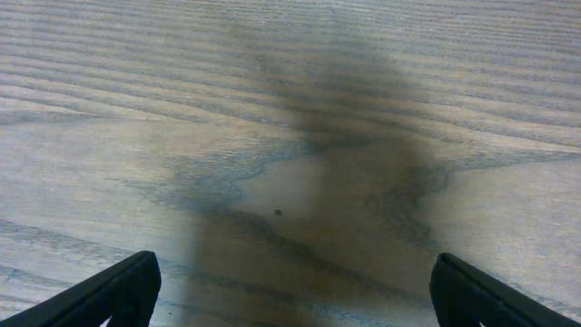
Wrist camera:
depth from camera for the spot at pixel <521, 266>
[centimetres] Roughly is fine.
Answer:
13
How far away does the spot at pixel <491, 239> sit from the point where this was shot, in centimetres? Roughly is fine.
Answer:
14
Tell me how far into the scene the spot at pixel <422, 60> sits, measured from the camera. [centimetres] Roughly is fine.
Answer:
16
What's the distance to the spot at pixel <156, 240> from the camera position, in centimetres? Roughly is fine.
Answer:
14
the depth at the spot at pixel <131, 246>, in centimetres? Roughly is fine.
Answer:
14
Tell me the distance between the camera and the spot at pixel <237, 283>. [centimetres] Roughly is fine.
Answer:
14
